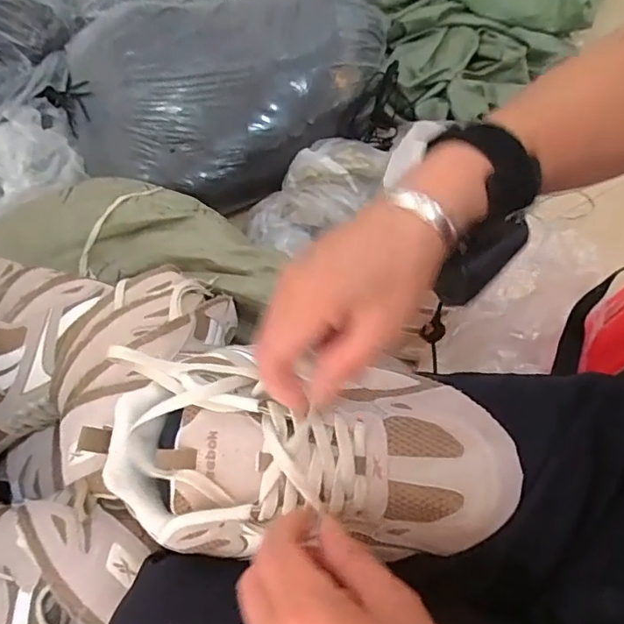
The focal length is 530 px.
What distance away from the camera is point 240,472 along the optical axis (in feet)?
1.03

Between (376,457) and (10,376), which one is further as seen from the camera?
(10,376)

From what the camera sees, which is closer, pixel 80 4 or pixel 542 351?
pixel 542 351

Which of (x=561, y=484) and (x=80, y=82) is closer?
(x=561, y=484)

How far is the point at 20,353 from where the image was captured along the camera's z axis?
0.48 m

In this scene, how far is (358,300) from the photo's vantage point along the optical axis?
0.853 feet

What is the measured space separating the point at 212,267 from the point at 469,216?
400 mm

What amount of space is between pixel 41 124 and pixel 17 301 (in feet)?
1.70

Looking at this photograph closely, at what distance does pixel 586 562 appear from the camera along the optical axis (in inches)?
12.22

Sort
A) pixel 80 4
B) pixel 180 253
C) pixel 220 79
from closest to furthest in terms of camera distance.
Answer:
pixel 180 253 < pixel 220 79 < pixel 80 4

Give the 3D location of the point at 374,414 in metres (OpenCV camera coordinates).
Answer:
(0.039, 0.064, 0.330)

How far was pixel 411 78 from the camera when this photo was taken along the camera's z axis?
1.01 metres

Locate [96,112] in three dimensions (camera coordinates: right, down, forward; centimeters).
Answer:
(-36.4, -33.8, 88.4)

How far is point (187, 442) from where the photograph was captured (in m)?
0.32

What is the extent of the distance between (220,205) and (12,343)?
0.47m

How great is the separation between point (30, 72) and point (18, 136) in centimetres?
20.4

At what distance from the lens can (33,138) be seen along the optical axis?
859 mm

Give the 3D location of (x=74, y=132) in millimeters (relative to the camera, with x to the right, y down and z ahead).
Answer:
(-411, -311, 905)

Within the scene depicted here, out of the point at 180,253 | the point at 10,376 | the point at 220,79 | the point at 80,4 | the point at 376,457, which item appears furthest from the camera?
the point at 80,4

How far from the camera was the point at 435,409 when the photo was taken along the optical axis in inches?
13.15

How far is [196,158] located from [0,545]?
0.61 m

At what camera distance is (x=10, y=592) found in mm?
404

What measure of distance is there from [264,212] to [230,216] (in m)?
0.10
